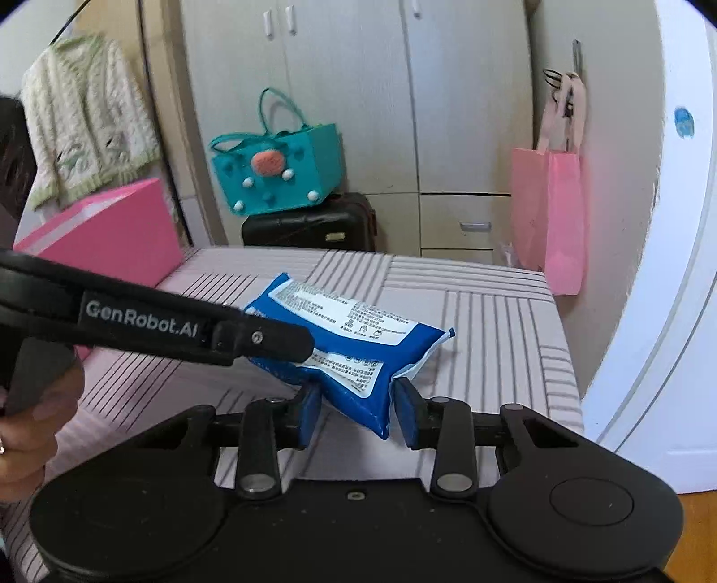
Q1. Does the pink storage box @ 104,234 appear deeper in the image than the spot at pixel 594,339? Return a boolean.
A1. False

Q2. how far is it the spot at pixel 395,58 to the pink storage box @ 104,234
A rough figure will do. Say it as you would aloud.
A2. Eighty-six centimetres

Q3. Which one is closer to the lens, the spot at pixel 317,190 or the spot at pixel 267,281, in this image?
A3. The spot at pixel 267,281

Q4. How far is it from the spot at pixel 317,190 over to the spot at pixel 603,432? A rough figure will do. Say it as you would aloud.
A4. Eighty-five centimetres

